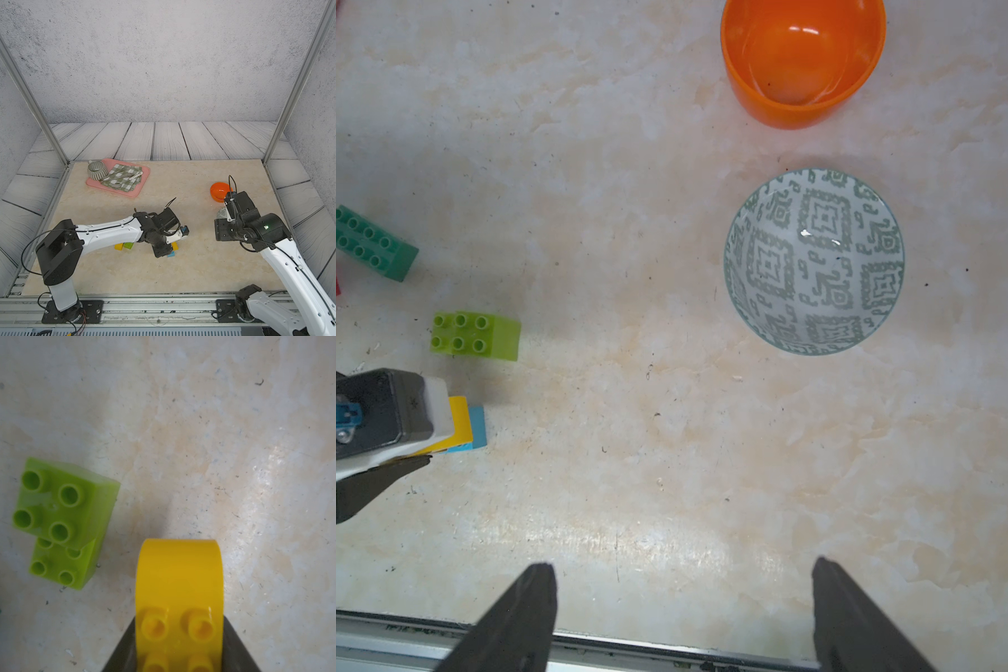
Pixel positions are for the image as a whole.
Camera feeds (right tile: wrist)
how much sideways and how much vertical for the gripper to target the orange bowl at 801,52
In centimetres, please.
right by 8.4, up by 15.2
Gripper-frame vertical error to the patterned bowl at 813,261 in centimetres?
up by 2.1
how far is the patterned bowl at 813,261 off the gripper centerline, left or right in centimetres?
right by 9.2
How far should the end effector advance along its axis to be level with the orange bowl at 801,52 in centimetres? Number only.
28.8
